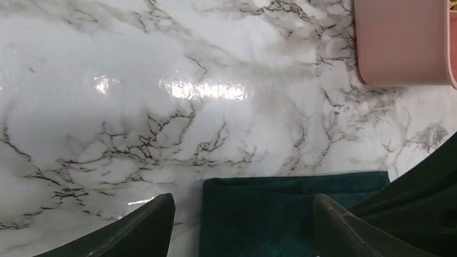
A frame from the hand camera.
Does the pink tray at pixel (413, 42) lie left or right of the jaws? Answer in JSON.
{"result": "right"}

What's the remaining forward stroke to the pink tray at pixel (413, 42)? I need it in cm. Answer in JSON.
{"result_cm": 15.3}

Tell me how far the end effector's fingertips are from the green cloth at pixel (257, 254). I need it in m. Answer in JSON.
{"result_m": 0.048}

